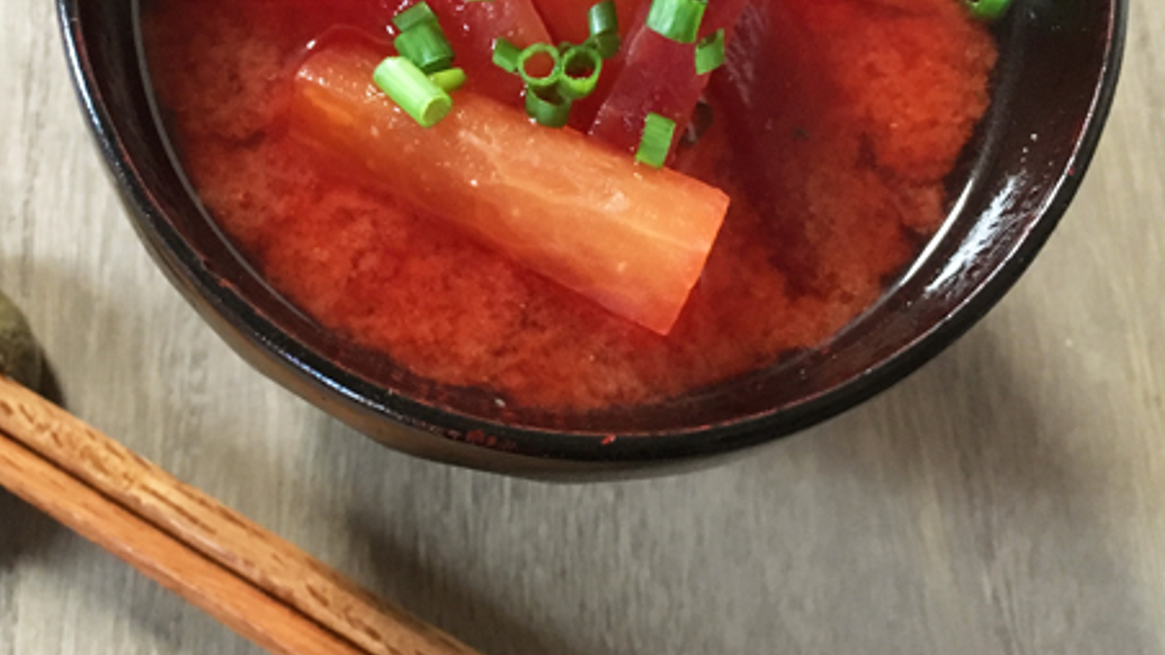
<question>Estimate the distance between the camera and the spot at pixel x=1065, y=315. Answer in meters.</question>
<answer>0.247 metres</answer>
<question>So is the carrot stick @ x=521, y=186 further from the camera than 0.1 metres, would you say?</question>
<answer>yes</answer>
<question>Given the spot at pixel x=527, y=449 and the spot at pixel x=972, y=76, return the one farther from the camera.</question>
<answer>the spot at pixel x=972, y=76</answer>
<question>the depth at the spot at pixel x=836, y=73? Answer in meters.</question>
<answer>0.218 metres</answer>
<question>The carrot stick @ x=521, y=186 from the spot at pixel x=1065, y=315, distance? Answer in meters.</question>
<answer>0.090 metres</answer>
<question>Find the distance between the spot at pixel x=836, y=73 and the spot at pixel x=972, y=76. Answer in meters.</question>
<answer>0.017 metres</answer>
